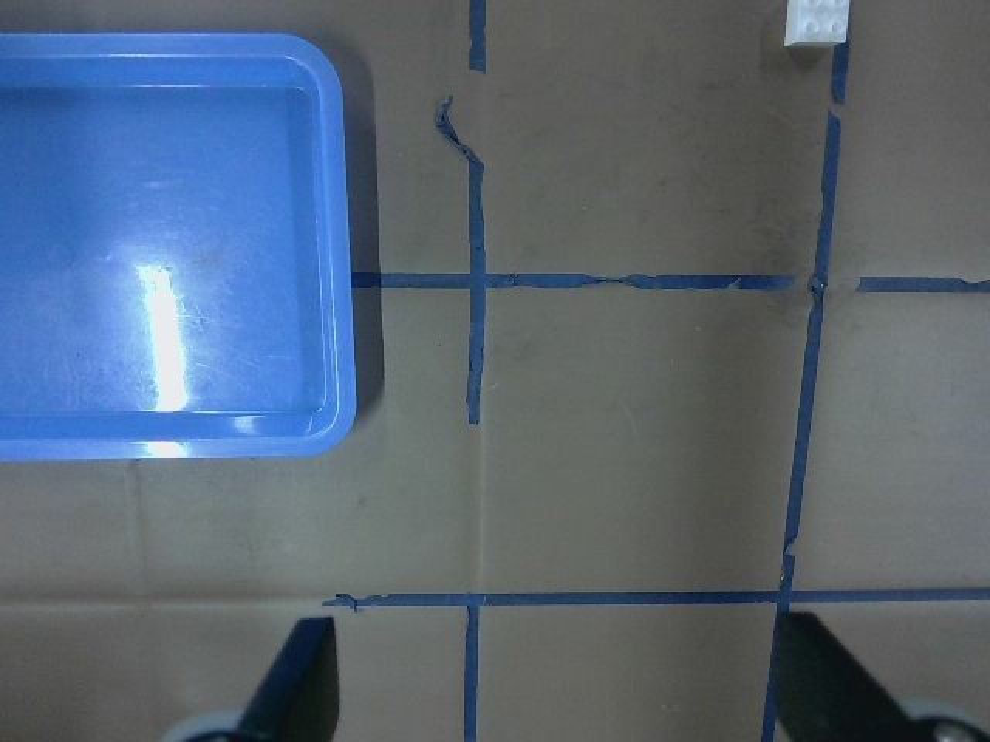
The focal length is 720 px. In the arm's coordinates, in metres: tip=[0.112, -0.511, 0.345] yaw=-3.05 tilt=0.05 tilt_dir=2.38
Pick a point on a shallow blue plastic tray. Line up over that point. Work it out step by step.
Shallow blue plastic tray: pixel (177, 263)
Where the gripper would land: (498, 378)
Offset right in the picture ≈ -0.214 m
Offset up in the picture ≈ 0.085 m
Picture right, in the arm's axes = (cos(yaw), sin(yaw)) = (cos(-3.05), sin(-3.05)) = (-0.996, -0.091)
Picture up, in the arm's axes = (-sin(yaw), cos(yaw)) = (0.091, -0.996)
Move = offset right * picture right + offset up * picture up = -0.214 * (-0.996, -0.091) + 0.085 * (0.091, -0.996) = (0.221, -0.065) m
Target = tip + move = (0.112, -0.511) + (0.221, -0.065) = (0.333, -0.576) m
Length of the move = sqrt(0.221^2 + (-0.065)^2) = 0.230 m
Lined up to begin with (within 0.02 m)? 0.230 >= 0.02, so no
